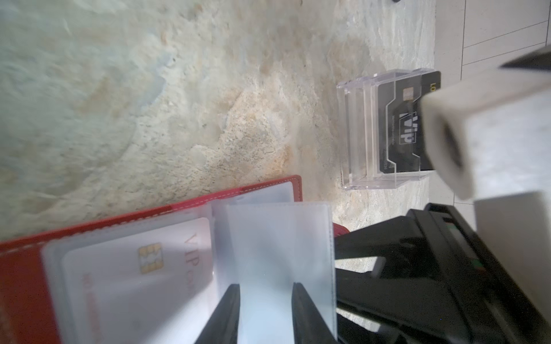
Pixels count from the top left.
What's the spatial distance between the black VIP credit card @ (399, 131) and point (236, 17)?
[a] 31.7cm
[b] 18.7cm
b
What's the spatial distance between the pale VIP card @ (134, 268) and point (124, 150)?
[a] 5.0cm
[b] 2.5cm
a
What's the spatial distance between point (69, 197) and point (212, 199)?
[a] 9.3cm
[b] 5.8cm
b
What's the spatial distance between point (195, 77) and point (138, 134)?
[a] 2.5cm
[b] 4.0cm
[c] 0.9cm
[d] 1.5cm
b
How far does the camera sit from the black VIP credit card @ (399, 131)?
[a] 10.5cm
[b] 20.3cm
b
